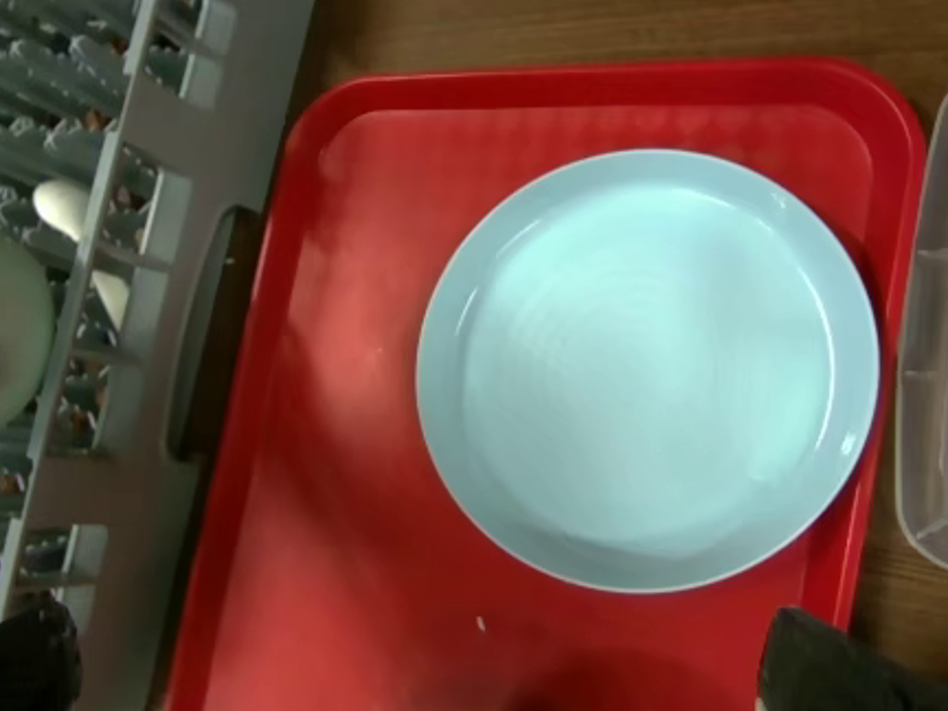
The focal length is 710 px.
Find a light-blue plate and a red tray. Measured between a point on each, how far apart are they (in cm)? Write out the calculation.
Light-blue plate: at (648, 358), depth ~ 30.7 cm
Red tray: at (385, 646), depth ~ 34.3 cm
Gap across the image ~ 18.0 cm
Depth gap = 34.3 - 30.7 = 3.6 cm
Distance = sqrt(gap across the image**2 + depth gap**2) = sqrt(18.0**2 + 3.6**2) = 18.4 cm
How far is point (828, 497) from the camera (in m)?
0.26
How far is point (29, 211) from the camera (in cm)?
48.2
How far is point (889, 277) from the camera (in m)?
0.27
